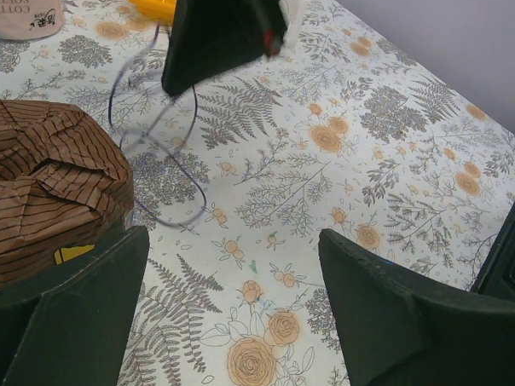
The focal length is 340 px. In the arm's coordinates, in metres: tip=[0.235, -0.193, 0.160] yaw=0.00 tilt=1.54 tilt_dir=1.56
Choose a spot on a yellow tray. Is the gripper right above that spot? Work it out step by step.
Yellow tray: pixel (155, 2)
Where the gripper would land: (181, 325)
Offset right in the picture ≈ -0.086 m
Offset up in the picture ≈ 0.397 m
Picture right, in the arm's axes = (cos(yaw), sin(yaw)) = (cos(0.00), sin(0.00)) = (1.000, 0.000)
Picture up, in the arm's axes = (-sin(yaw), cos(yaw)) = (0.000, 1.000)
Move = offset right · picture right + offset up · picture up = -0.086 · (1.000, 0.000) + 0.397 · (0.000, 1.000) = (-0.086, 0.397) m
Goal = tip + move = (0.235, -0.193) + (-0.086, 0.397) = (0.149, 0.204) m
Length of the move = √((-0.086)² + 0.397²) = 0.406 m
Lined up (within 0.02 m)? 0.406 ≥ 0.02, so no
